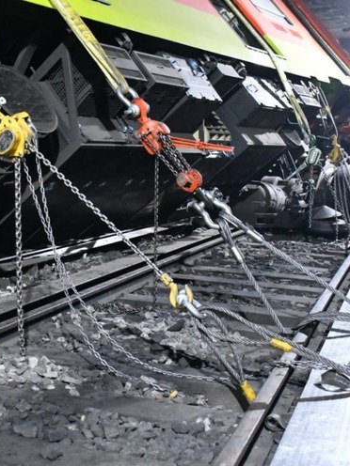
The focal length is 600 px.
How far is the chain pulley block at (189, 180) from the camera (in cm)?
327.0
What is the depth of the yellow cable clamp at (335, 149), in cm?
703.9
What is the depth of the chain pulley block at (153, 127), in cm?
332.2
